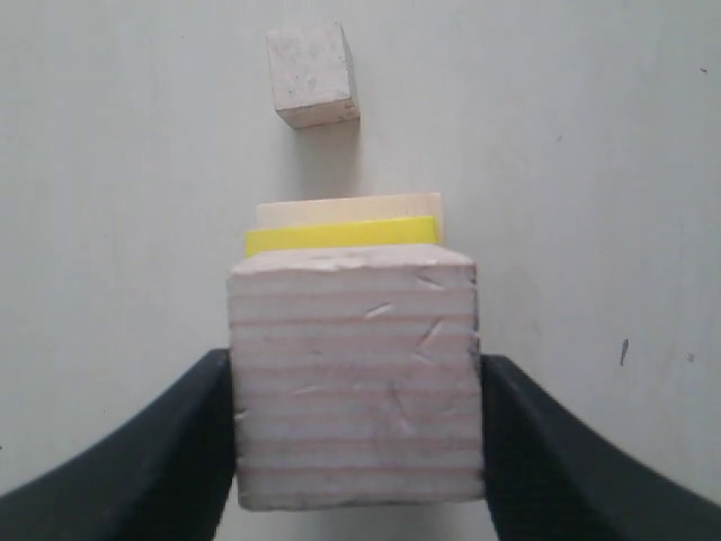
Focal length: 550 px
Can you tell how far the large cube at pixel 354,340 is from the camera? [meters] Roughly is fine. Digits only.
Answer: 0.11
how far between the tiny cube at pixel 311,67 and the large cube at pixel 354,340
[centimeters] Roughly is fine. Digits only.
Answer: 20
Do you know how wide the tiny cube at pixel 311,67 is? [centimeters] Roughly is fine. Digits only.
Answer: 4
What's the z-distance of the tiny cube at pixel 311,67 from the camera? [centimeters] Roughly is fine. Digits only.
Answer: 27
